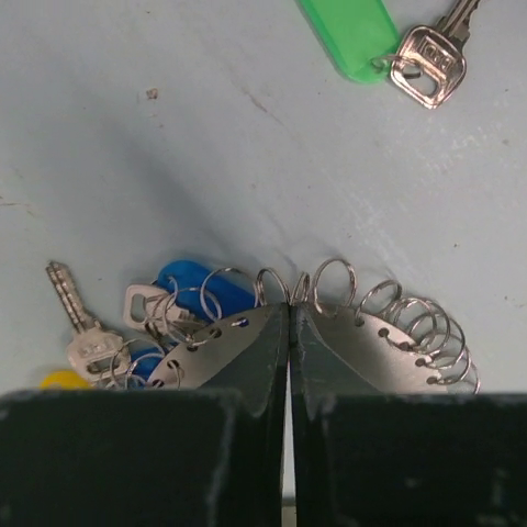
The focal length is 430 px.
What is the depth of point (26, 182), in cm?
15.8
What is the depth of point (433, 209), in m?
0.163
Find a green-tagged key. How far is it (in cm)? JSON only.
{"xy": [357, 30], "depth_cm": 14.0}
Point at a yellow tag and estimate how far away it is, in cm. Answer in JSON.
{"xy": [64, 379], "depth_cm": 18.6}
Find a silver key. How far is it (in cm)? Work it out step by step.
Location: (429, 49)
Endpoints: (417, 27), (466, 64)
Span in the image = √((466 - 417)² + (64 - 27)²) = 61 px
True span ≈ 2.1 cm
Depth = focal length · true span / span in the image = 430 · 2.1 / 61 = 14.8 cm
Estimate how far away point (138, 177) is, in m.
0.158
